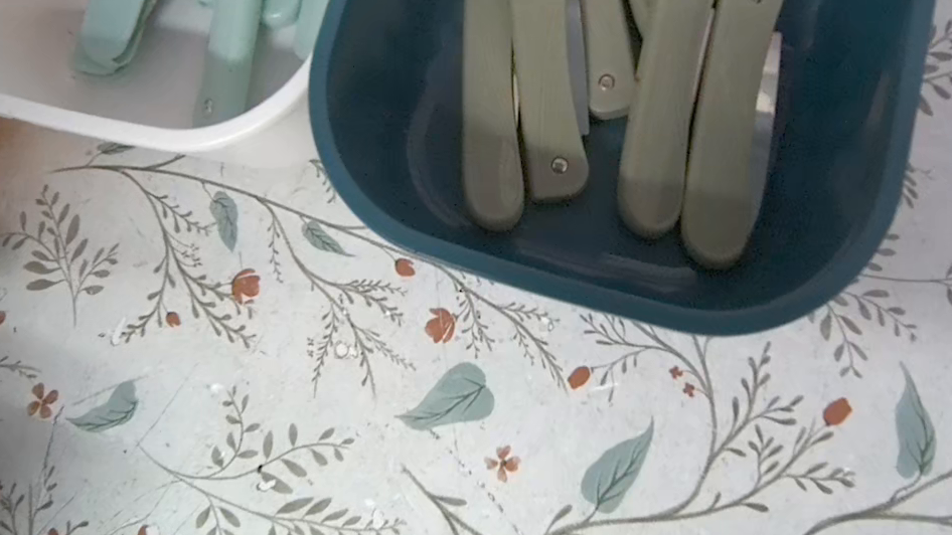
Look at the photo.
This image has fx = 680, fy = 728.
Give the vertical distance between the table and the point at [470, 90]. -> The point at [470, 90] is 0.7 in above the table.
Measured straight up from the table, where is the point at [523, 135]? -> The point at [523, 135] is 0.6 in above the table.
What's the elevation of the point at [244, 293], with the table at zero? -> The point at [244, 293] is 0.0 in above the table.
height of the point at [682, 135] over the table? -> Relative to the table, the height of the point at [682, 135] is 0.7 in.
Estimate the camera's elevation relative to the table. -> The camera is 9.7 in above the table.
